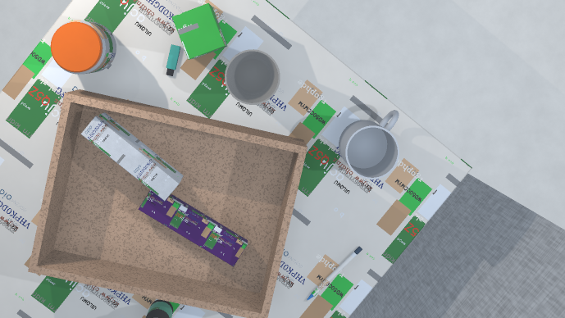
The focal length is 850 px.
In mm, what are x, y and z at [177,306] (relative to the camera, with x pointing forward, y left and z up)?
(1534, 189, -266)

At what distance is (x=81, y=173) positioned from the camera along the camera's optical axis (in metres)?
1.495

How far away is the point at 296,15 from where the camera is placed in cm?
228.4

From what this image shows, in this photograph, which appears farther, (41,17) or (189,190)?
(41,17)

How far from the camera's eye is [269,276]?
4.656 ft

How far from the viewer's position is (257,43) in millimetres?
1478

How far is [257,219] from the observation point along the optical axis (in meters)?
1.515

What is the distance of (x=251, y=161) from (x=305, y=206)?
0.127m

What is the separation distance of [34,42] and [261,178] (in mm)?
1048

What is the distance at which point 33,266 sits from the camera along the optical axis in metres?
1.394

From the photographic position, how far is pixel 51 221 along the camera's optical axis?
1.429 meters

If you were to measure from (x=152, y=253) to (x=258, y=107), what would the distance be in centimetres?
32.2

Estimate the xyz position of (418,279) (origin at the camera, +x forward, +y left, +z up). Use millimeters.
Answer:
(1840, -295, -262)

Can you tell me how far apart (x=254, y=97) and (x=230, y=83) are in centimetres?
4.8

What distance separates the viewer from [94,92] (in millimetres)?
1480

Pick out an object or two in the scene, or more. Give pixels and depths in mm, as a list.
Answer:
- cup (252, 77): 1481 mm
- box (133, 155): 1401 mm
- bottle (158, 317): 1449 mm
- jar (83, 47): 1339 mm
